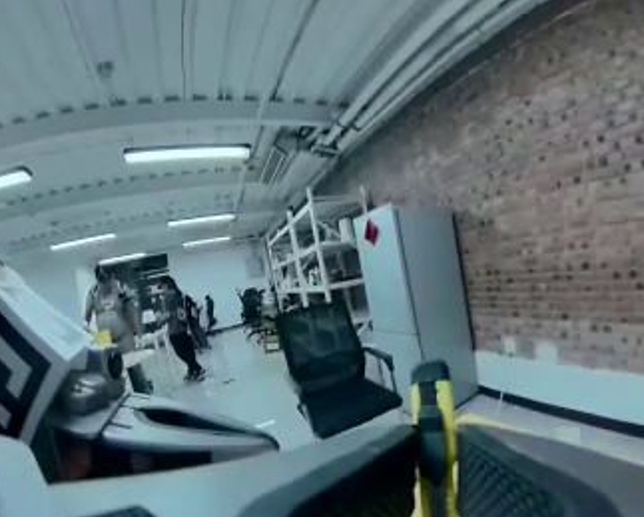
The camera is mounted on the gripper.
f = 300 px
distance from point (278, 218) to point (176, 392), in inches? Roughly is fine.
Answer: 120
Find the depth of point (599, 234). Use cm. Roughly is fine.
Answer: 105
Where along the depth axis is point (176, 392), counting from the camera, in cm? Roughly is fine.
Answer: 388
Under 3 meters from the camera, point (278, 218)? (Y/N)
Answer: N.
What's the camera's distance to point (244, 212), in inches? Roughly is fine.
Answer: 204
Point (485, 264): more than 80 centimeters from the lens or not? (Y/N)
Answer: Y.
